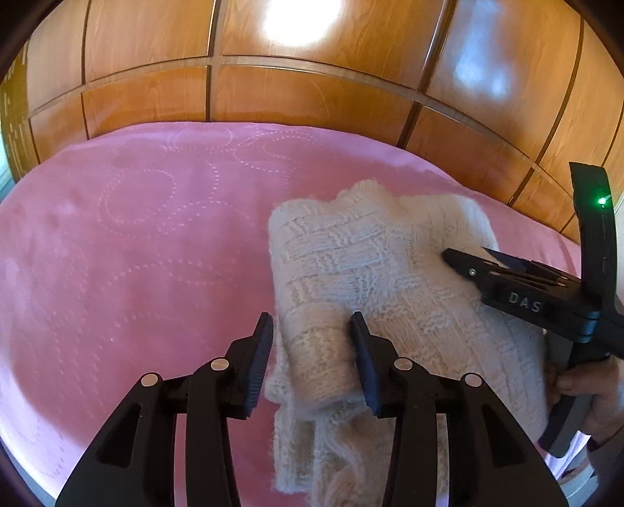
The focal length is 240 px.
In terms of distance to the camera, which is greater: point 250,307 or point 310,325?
Point 250,307.
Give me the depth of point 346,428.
94 mm.
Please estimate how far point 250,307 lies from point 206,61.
423 mm.
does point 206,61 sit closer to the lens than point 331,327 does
No.
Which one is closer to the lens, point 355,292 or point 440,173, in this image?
Point 355,292.
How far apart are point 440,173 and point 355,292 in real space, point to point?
425 mm.
